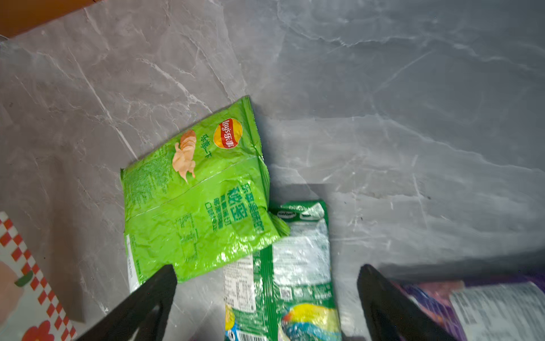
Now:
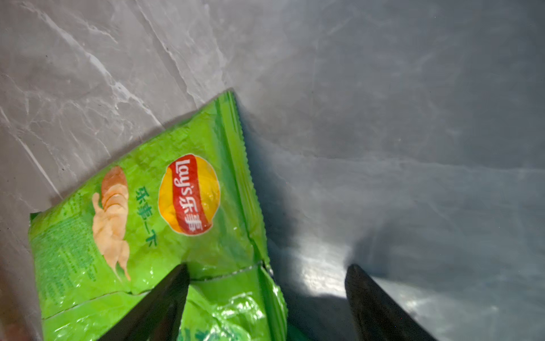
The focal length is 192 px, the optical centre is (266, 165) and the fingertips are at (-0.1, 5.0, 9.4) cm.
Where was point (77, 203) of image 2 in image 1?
[164, 149]
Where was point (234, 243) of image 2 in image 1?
[248, 149]
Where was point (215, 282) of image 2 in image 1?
[239, 163]
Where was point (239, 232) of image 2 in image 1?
[250, 145]
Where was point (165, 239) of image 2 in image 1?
[216, 152]
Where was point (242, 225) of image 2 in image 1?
[251, 142]
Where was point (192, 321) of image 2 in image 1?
[225, 189]
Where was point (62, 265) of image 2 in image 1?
[148, 185]
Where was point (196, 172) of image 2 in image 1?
[232, 124]
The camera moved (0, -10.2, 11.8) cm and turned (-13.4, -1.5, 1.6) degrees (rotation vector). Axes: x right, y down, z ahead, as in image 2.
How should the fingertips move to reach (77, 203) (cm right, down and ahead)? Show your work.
In image 1: (164, 149)
Lens distortion: small
Corrected for the turn = (164, 149) rotated by (13.4, 1.5, -1.6) degrees = (165, 106)
Shift in y = 106 - 203 = -97 px
Pixels from centre = 106 - 165 = -59 px
Depth = (focal length * move down - pixels from centre * move ahead) / shift = (192 * (-10.2) - (-59) * 11.8) / (-97) = (-1958.4 - (-696.2)) / (-97) = -1262.2 / (-97) = 13.0 cm
Right of the camera ~ -12.8 cm
Down from the camera ~ 2.4 cm
Offset = (right, down, depth) - fingertips = (-12.8, 2.4, 13.0) - (-0.1, 5.0, 9.4) = (-12.7, -2.6, 3.6) cm
Between the fingers? no
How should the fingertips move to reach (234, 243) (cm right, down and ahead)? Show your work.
In image 1: (248, 149)
Lens distortion: small
Corrected for the turn = (248, 149) rotated by (13.4, 1.5, -1.6) degrees = (251, 103)
Shift in y = 103 - 243 = -140 px
Pixels from centre = 103 - 165 = -62 px
Depth = (focal length * move down - pixels from centre * move ahead) / shift = (192 * (-10.2) - (-62) * 11.8) / (-140) = (-1958.4 - (-731.6)) / (-140) = -1226.8 / (-140) = 8.8 cm
Right of the camera ~ -1.4 cm
Down from the camera ~ 3.4 cm
Offset = (right, down, depth) - fingertips = (-1.4, 3.4, 8.8) - (-0.1, 5.0, 9.4) = (-1.3, -1.6, -0.6) cm
Between the fingers? maybe
